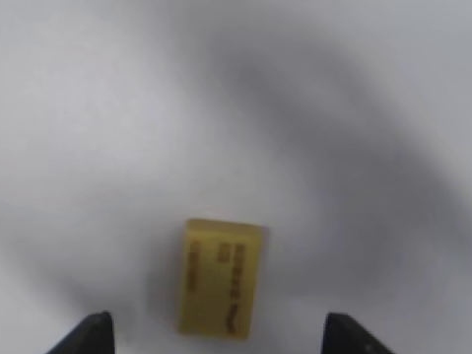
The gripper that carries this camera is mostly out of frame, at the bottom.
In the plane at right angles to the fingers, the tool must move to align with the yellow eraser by 0.2 cm to the right and 1.5 cm up.
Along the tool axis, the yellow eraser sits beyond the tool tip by 2.3 cm.
